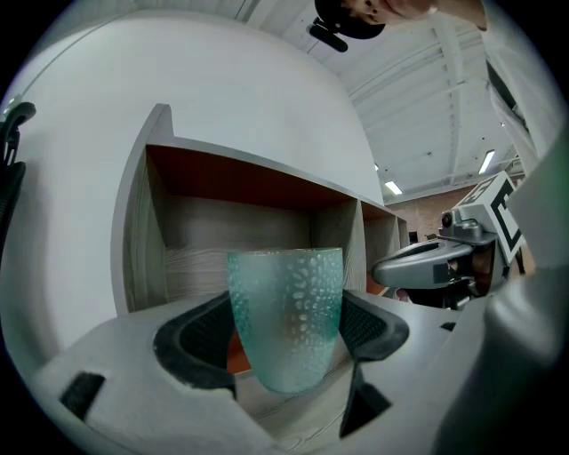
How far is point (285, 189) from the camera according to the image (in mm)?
189

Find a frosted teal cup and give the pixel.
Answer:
[286,316]

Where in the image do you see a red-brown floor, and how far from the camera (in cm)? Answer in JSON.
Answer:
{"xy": [236, 178], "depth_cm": 14.7}

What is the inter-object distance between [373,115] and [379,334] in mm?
2427

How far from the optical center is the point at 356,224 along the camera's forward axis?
0.750ft

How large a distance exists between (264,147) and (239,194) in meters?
0.165

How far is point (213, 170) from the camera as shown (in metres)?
0.125

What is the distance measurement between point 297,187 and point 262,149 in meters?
0.178

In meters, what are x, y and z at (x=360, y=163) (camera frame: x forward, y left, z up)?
(0.600, -0.387, 0.330)

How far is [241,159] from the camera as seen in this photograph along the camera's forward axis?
4.51 inches

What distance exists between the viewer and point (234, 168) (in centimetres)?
12.7

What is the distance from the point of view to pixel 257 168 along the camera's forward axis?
5.10 inches

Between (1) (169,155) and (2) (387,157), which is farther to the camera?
(2) (387,157)

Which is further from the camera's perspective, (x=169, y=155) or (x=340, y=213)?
(x=340, y=213)

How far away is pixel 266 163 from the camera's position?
0.130 m

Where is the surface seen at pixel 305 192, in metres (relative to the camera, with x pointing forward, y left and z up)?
(0.199, -0.030, 0.053)

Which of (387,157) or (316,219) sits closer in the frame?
(316,219)

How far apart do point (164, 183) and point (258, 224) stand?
0.169m

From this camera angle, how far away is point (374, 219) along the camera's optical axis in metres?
0.463
